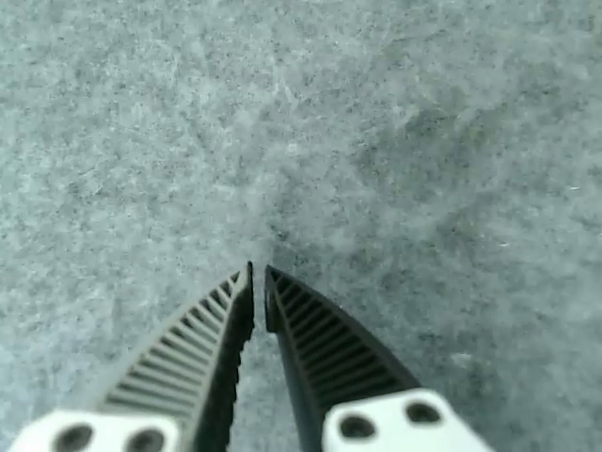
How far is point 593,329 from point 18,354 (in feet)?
0.64

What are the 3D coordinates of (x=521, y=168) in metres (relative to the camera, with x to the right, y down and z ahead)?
(0.083, -0.022, 0.159)

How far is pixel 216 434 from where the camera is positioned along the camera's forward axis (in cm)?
8.5

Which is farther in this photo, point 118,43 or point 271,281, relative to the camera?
point 118,43

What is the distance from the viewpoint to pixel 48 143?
0.17 m

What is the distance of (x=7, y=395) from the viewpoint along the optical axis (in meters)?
0.14

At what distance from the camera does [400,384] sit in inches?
3.35

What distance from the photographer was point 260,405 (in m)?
0.14

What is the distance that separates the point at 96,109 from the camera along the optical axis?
0.17 m

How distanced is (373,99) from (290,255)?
7.1 cm

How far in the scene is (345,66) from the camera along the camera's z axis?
174 mm

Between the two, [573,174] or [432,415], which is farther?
[573,174]

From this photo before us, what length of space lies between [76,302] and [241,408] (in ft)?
0.23

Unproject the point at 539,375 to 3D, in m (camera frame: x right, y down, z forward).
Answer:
(0.079, 0.048, 0.140)

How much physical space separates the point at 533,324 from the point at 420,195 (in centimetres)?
5.8

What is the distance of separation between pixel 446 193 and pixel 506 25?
80mm

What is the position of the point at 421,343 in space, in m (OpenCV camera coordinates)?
(0.041, 0.039, 0.144)

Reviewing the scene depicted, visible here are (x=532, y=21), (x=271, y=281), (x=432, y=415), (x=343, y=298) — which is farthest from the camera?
(x=532, y=21)

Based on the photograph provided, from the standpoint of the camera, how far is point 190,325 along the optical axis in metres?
0.11

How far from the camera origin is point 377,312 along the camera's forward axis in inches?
5.78

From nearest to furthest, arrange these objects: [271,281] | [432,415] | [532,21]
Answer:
[432,415], [271,281], [532,21]

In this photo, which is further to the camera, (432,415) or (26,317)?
(26,317)
